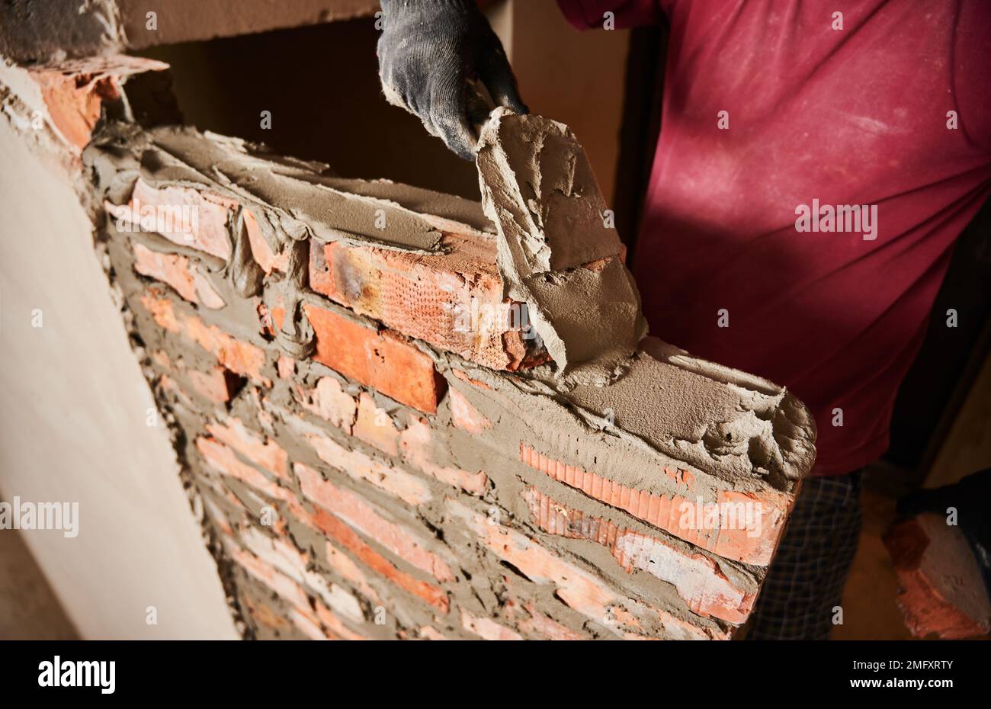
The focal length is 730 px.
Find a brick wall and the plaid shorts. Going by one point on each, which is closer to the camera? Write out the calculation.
Brick wall: at (419, 416), depth ≈ 56.7 cm
Plaid shorts: at (809, 561), depth ≈ 82.3 cm
Depths: 56.7 < 82.3
Closer: brick wall
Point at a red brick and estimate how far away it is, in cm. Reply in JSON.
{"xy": [572, 581], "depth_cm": 55.0}
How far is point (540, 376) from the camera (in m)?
0.496
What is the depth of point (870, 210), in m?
0.654
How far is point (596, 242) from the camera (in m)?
0.511
